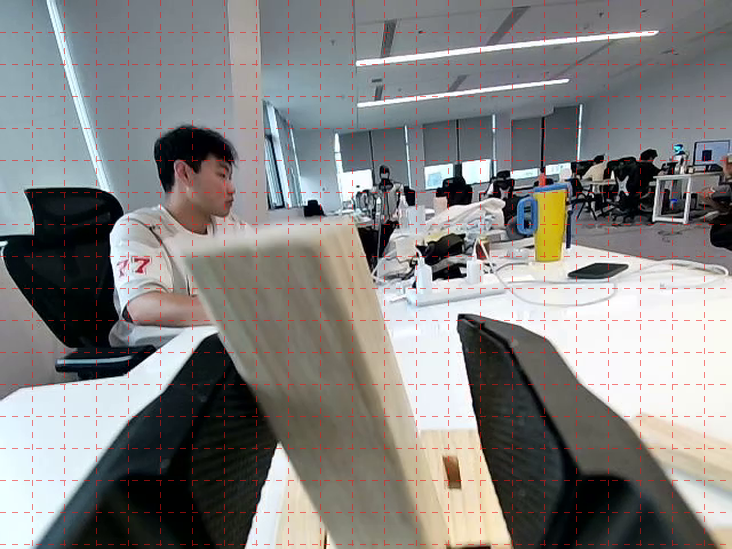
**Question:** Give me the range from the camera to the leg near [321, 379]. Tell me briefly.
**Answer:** 0.067 m or so.

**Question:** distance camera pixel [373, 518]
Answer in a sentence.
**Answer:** It's roughly 0.084 m from the lens.

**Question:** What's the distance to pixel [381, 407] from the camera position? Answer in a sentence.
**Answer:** It's roughly 0.070 m from the lens.

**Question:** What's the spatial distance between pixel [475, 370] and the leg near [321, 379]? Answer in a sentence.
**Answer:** My estimate is 0.039 m.

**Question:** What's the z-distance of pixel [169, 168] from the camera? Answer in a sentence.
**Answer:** I'd estimate 1.056 m.

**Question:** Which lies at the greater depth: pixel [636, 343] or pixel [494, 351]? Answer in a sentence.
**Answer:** Pixel [636, 343] sits farther back.

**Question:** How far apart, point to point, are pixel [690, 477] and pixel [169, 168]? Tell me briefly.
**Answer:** roughly 1.289 m

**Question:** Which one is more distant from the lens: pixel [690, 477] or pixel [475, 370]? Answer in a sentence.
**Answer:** Pixel [690, 477], it's more distant.

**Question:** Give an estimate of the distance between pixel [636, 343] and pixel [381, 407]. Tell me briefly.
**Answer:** Approximately 0.548 m.

